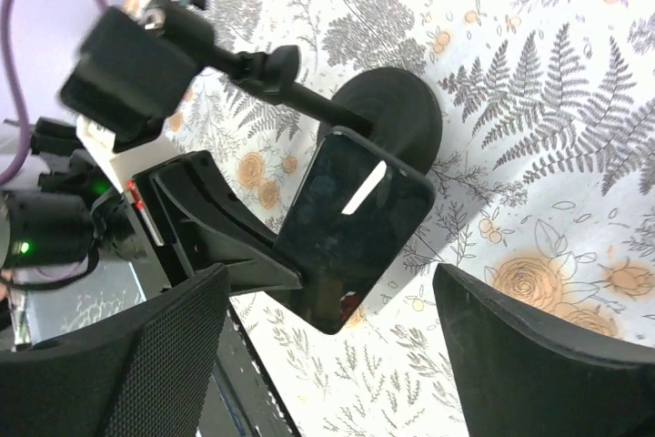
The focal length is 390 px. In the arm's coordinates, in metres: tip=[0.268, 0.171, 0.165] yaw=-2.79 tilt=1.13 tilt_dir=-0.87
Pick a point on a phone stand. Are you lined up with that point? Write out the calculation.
Phone stand: at (383, 105)
Going straight down, the gripper lands at: (469, 273)
Offset right in the picture ≈ -0.053 m
Offset up in the picture ≈ 0.132 m
Picture right, in the arm's axes = (cos(yaw), sin(yaw)) = (cos(-2.79), sin(-2.79)) = (-0.939, -0.344)
Picture up, in the arm's axes = (-sin(yaw), cos(yaw)) = (0.344, -0.939)
Move = offset right × picture right + offset up × picture up = -0.053 × (-0.939, -0.344) + 0.132 × (0.344, -0.939) = (0.095, -0.106) m
Goal = tip + move = (0.268, 0.171) + (0.095, -0.106) = (0.363, 0.065) m
Length of the move = √(0.095² + (-0.106)²) = 0.142 m
Lined up (within 0.02 m)? 0.142 ≥ 0.02, so no
